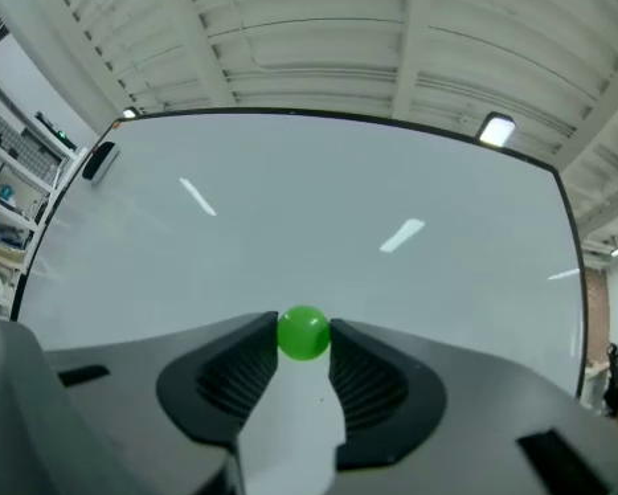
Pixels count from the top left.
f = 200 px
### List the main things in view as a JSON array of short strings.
["whiteboard", "whiteboard eraser", "green ball-like object", "gripper fingers", "ceiling lights", "white ceiling", "shelves"]

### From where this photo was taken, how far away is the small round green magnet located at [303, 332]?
103 mm

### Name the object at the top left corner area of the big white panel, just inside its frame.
A whiteboard eraser

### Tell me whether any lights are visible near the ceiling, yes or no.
Yes

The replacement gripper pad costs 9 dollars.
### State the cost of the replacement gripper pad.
9 dollars

